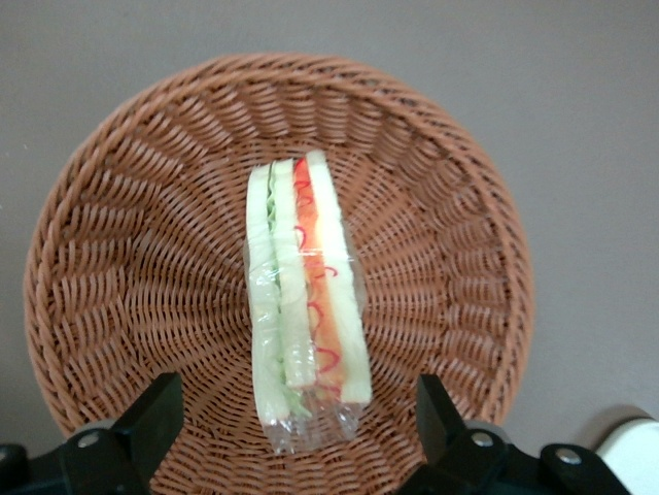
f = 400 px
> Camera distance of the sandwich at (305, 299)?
Around 181 mm
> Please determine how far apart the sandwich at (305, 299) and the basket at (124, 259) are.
Around 152 mm
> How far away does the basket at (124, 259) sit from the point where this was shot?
Around 264 mm
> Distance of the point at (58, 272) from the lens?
Around 228 mm
